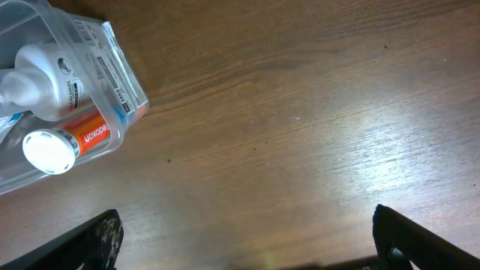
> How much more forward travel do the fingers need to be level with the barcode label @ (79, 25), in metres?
Close to 0.161 metres.
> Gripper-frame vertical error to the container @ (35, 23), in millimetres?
Go 72 millimetres up.
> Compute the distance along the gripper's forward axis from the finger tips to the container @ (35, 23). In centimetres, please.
Roughly 14.8 centimetres.
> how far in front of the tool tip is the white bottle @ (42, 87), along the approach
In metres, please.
Close to 0.113 metres.
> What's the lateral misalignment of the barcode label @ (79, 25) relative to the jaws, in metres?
Roughly 0.142 metres to the left.
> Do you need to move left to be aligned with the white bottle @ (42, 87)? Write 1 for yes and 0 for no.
1
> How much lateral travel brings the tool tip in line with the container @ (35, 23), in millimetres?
Best guess: 170 millimetres to the left.
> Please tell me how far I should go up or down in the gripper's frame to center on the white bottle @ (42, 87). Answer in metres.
The gripper should go 0.026 metres up.
